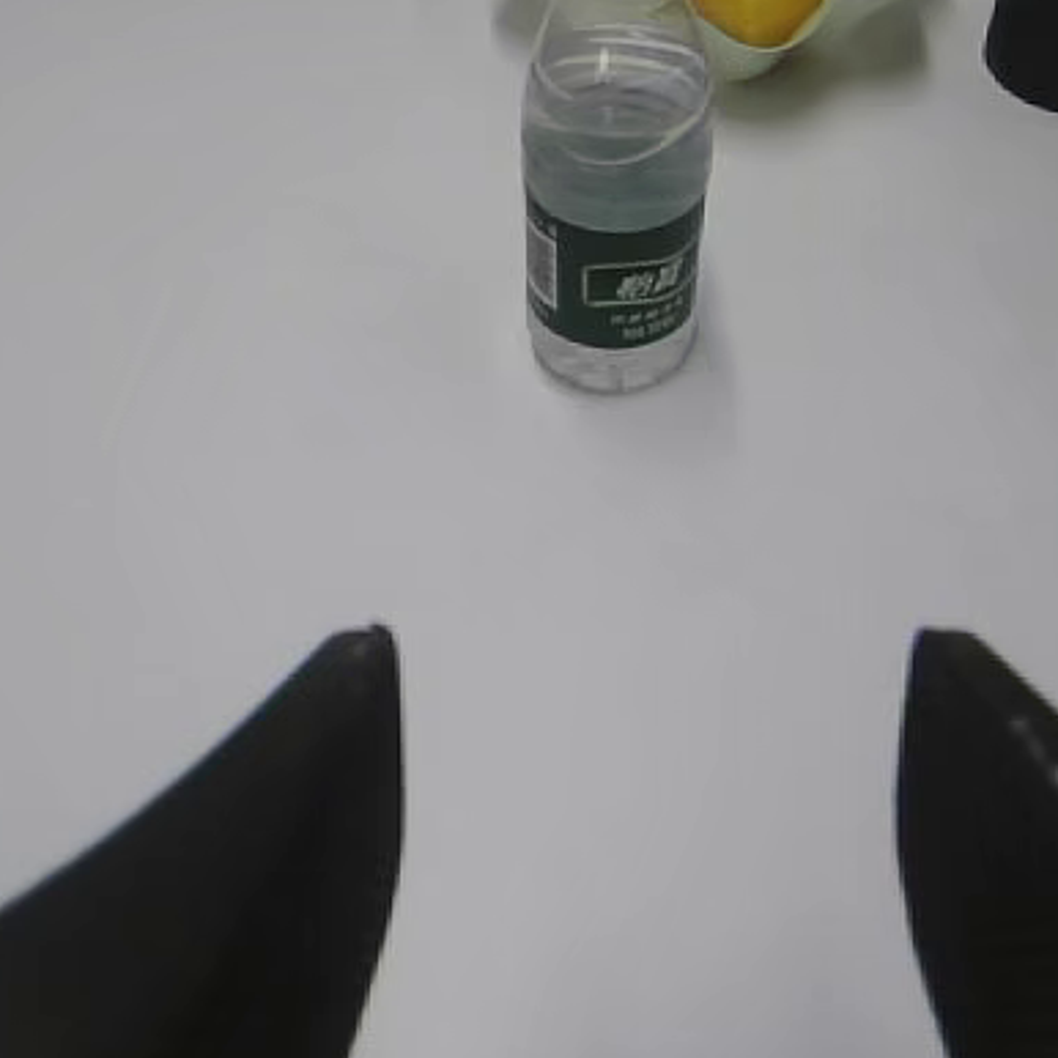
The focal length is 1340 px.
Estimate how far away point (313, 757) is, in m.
0.094
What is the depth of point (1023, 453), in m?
0.448
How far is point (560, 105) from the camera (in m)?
0.385
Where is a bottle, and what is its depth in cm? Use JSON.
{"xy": [612, 138], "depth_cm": 38.5}
